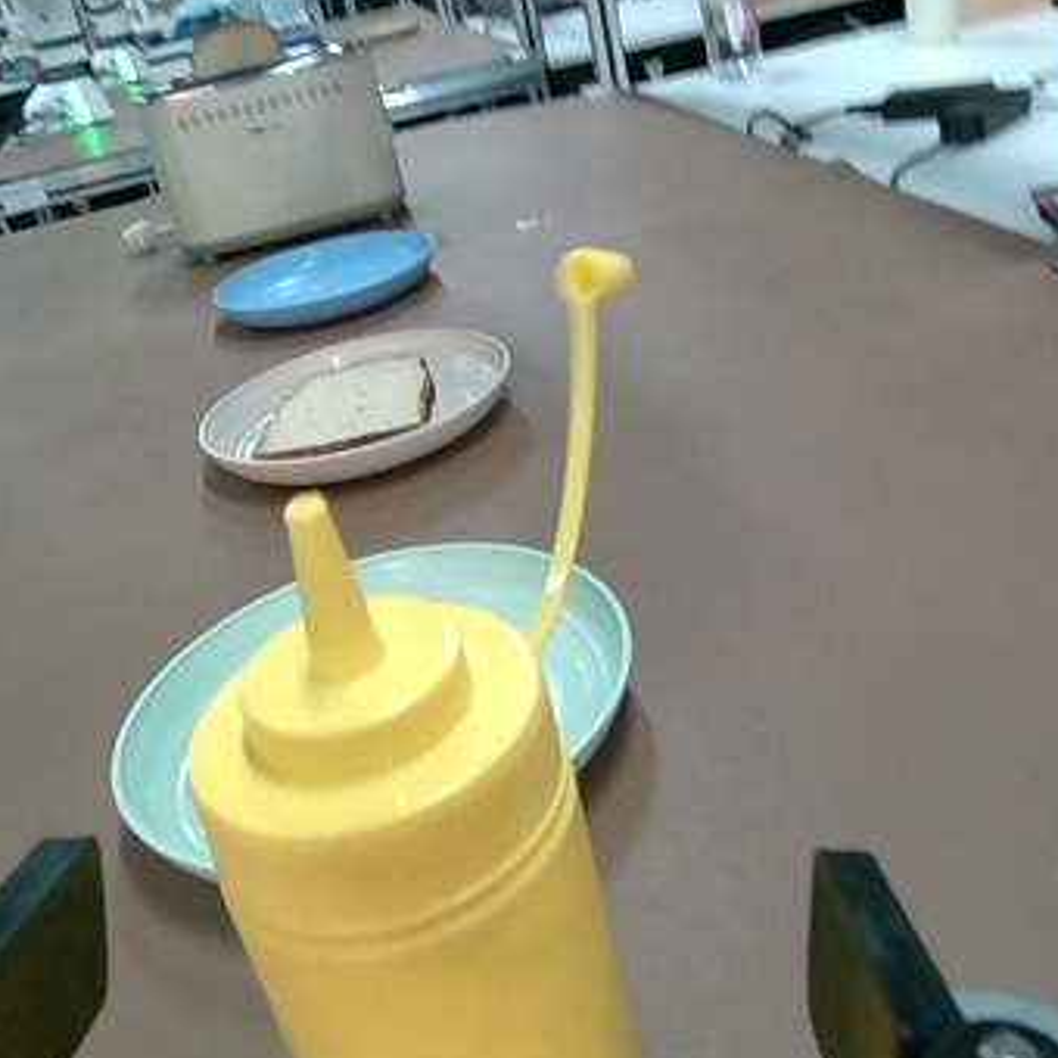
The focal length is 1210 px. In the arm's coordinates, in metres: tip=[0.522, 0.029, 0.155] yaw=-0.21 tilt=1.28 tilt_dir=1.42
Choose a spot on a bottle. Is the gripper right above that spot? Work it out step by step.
Bottle: pixel (378, 767)
Spot straight below the gripper: below the image
Gap right in the image ≈ -0.013 m
Gap up in the image ≈ 0.020 m
Image right, in the arm's axes = (cos(yaw), sin(yaw)) = (cos(-0.21), sin(-0.21)) = (0.978, -0.208)
Image up, in the arm's axes = (-sin(yaw), cos(yaw)) = (0.208, 0.978)
Move = gap right * image right + gap up * image up = -0.013 * (0.978, -0.208) + 0.020 * (0.208, 0.978) = (-0.009, 0.022) m
Target = tip + move = (0.522, 0.029) + (-0.009, 0.022) = (0.513, 0.051) m
Distance to move = sqrt((-0.009)^2 + 0.022^2) = 0.024 m
Lined up (within 0.02 m)? 0.024 >= 0.02, so no
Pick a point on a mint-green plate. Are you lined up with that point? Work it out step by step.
Mint-green plate: pixel (483, 574)
Spot straight below the gripper: below the image
Gap right in the image ≈ -0.043 m
Gap up in the image ≈ 0.331 m
Image right, in the arm's axes = (cos(yaw), sin(yaw)) = (cos(-0.21), sin(-0.21)) = (0.978, -0.208)
Image up, in the arm's axes = (-sin(yaw), cos(yaw)) = (0.208, 0.978)
Move = gap right * image right + gap up * image up = -0.043 * (0.978, -0.208) + 0.331 * (0.208, 0.978) = (0.027, 0.333) m
Target = tip + move = (0.522, 0.029) + (0.027, 0.333) = (0.549, 0.362) m
Distance to move = sqrt(0.027^2 + 0.333^2) = 0.334 m
Lined up (within 0.02 m)? 0.334 >= 0.02, so no
